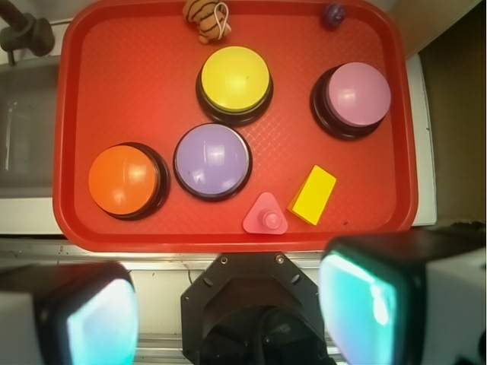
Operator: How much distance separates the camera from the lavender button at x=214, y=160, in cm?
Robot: Roughly 24.7 cm.
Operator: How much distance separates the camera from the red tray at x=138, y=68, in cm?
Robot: Roughly 28.7 cm.
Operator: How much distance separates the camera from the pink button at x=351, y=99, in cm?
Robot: Roughly 25.5 cm.
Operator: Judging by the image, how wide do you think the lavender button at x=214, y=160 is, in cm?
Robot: Approximately 7.5 cm.
